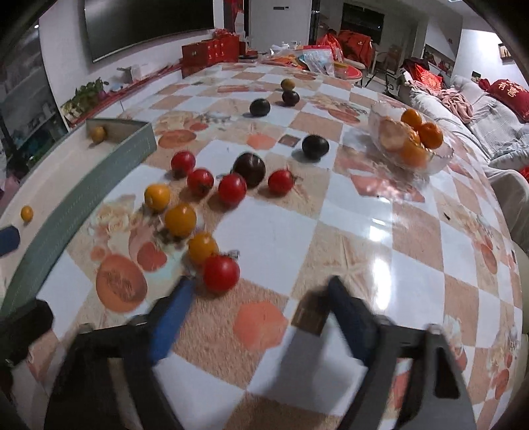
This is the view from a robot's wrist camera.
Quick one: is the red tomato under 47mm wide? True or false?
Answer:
true
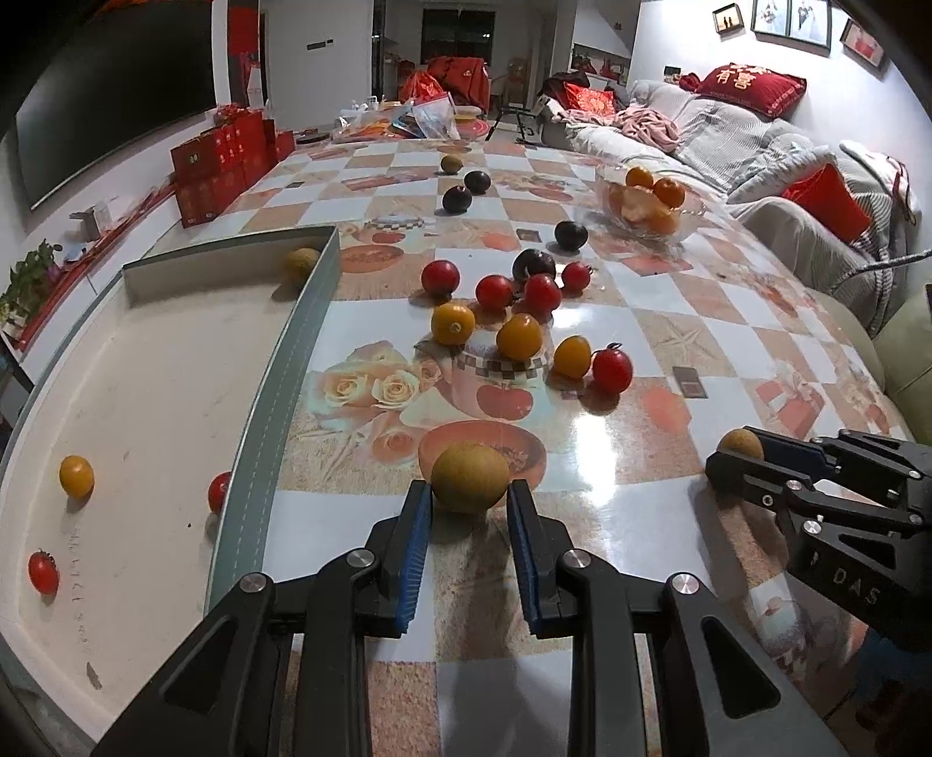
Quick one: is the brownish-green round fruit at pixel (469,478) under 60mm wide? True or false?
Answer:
true
